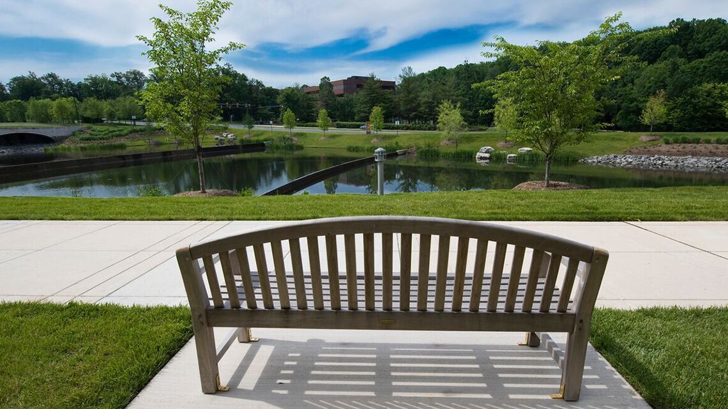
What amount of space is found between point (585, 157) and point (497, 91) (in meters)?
25.5

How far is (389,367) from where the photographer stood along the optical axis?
8.72ft

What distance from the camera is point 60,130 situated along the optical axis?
58.8 meters

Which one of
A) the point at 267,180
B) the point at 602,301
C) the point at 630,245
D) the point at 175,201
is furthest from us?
the point at 267,180

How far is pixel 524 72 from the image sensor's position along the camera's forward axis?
12.5 m

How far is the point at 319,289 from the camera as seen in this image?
2209 mm

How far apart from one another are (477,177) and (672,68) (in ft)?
164

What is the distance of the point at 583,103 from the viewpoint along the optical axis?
12.2m

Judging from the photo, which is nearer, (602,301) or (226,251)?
(226,251)

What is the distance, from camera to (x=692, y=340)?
9.48 feet

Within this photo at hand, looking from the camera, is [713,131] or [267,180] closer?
[267,180]

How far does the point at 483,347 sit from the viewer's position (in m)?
2.88

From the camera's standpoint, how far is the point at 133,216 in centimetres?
730

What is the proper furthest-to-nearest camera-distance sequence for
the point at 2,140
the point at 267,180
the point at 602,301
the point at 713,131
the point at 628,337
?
1. the point at 2,140
2. the point at 713,131
3. the point at 267,180
4. the point at 602,301
5. the point at 628,337

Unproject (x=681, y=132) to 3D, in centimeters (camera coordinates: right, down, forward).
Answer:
(3327, -754, 4144)

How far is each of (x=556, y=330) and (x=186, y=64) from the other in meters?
12.7

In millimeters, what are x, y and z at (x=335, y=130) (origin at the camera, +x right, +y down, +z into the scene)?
(-4566, -11953, 63438)

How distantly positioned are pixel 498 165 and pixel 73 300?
97.1ft

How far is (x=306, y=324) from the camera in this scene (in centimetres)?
228

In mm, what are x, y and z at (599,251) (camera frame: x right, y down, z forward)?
(1172, 233, 1962)

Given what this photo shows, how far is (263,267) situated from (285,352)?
1.00 meters

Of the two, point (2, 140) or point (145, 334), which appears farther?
point (2, 140)

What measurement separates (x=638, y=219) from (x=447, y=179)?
14.8 meters
